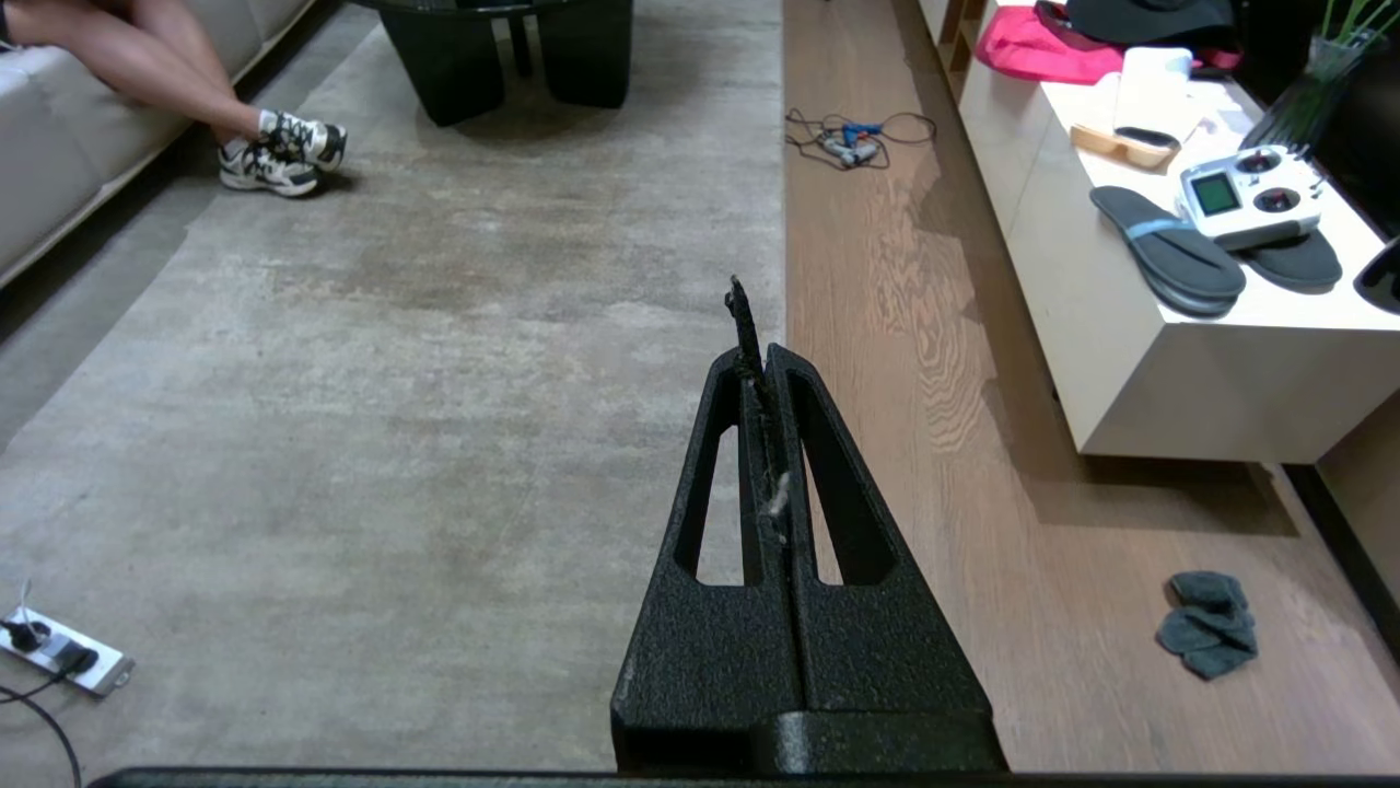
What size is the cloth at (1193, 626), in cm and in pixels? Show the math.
Actual size ≈ 13.2 cm
Opposite edges: (1157, 639), (1247, 608)
Apparent size = √((1247 - 1157)² + (639 - 608)²) = 95 px
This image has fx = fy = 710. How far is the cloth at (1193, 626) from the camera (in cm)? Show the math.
Distance = focal length × actual size / apparent size = 710 × 13.2 / 95 = 98.7 cm
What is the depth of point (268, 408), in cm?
134.6
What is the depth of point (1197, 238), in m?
0.967
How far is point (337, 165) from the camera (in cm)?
175.3
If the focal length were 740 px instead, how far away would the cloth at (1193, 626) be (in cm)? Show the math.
Distance = focal length × actual size / apparent size = 740 × 13.2 / 95 = 102.8 cm
